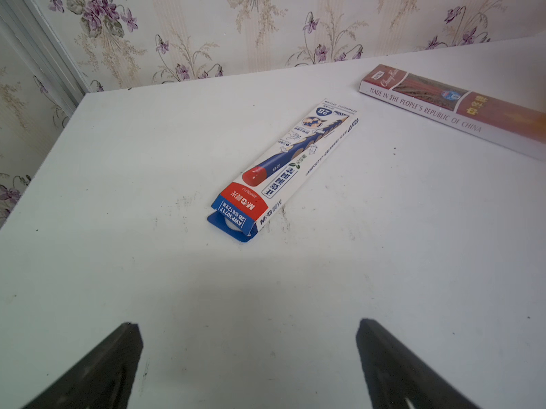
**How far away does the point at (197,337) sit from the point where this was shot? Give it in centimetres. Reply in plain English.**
Looking through the camera, the point at (197,337) is about 15.9 centimetres away.

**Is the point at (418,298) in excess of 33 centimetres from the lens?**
Nope

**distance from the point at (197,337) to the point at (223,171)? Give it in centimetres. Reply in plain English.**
In the real scene, the point at (197,337) and the point at (223,171) are separated by 15.4 centimetres, point to point.

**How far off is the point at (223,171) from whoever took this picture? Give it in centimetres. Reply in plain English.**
In camera coordinates, the point at (223,171) has a depth of 25.2 centimetres.

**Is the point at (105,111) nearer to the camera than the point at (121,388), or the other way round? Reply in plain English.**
Looking at the point at (121,388) and the point at (105,111), the camera sits closer to the point at (121,388).

